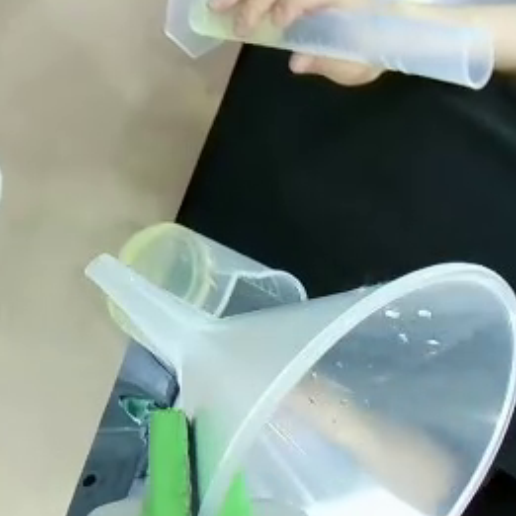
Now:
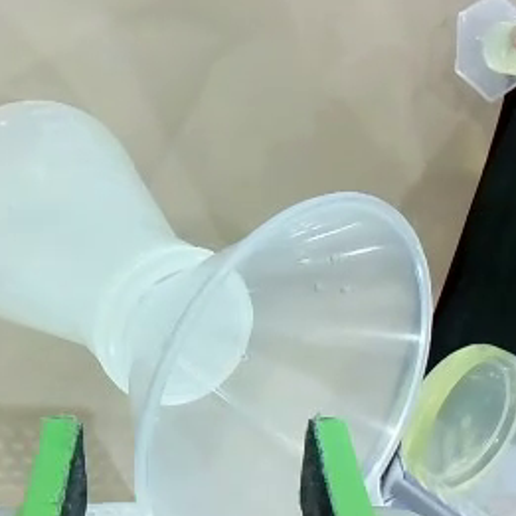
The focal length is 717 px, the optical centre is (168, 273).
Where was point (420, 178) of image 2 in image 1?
[160, 119]
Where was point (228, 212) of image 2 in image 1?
[4, 136]
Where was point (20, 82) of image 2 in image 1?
out of view
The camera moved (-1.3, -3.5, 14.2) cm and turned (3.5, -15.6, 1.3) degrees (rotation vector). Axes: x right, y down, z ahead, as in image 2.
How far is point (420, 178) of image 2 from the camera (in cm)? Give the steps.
Match in image 1: (160, 119)
Lens distortion: too large to triangulate
Estimated depth ≈ 45.9 cm
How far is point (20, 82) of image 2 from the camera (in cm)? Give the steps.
Match in image 1: out of view, so can't triangulate
Estimated depth ≈ 32.4 cm
